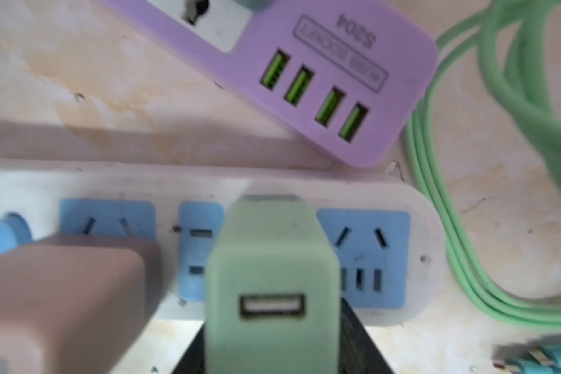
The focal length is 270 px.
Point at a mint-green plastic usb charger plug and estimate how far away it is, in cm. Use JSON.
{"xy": [272, 271], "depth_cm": 4.9}
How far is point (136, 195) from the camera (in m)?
0.094
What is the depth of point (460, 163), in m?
0.122
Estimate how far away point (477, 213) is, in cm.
12.4
